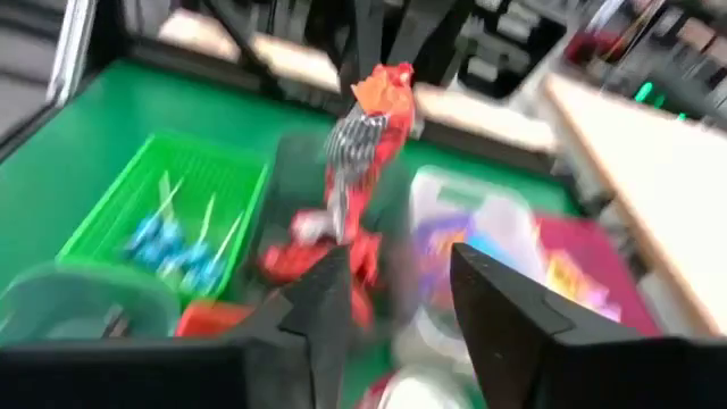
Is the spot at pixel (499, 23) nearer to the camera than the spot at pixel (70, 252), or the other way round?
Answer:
the spot at pixel (499, 23)
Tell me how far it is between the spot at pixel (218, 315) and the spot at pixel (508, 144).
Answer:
22.3 inches
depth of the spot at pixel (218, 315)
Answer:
10.1 inches
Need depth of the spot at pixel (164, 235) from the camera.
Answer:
12.8 inches
